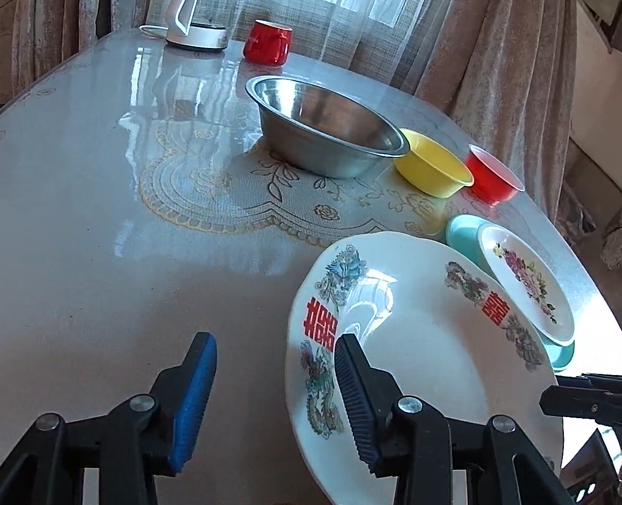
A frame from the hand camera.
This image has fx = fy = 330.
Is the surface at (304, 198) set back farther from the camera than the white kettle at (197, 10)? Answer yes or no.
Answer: no
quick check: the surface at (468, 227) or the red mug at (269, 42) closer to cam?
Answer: That's the surface at (468, 227).
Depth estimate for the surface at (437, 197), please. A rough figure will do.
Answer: It's about 39 centimeters away.
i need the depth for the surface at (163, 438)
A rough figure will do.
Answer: Somewhere near 7 centimeters.
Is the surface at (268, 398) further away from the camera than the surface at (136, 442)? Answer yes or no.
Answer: yes
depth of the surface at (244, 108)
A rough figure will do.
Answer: It's about 37 centimeters away.
